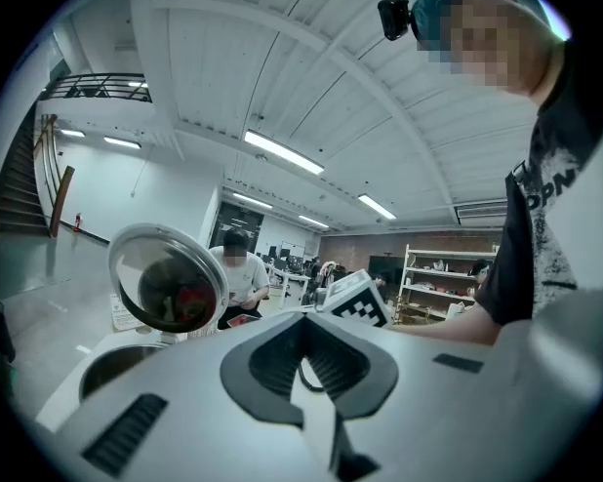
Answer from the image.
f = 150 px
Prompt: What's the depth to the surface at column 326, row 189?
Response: 3.11 m.

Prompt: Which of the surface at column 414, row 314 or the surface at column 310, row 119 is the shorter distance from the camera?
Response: The surface at column 310, row 119.

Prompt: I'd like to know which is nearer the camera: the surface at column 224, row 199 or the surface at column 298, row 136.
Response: The surface at column 298, row 136.

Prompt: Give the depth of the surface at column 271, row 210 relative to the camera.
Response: 4.63 m.

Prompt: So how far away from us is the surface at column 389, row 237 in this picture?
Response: 4.19 m.

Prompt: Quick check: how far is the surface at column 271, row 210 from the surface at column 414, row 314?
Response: 4.92 m.

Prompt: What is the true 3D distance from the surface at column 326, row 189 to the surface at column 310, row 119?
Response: 1.62 m.

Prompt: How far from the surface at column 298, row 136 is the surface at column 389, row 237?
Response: 3.89 m.

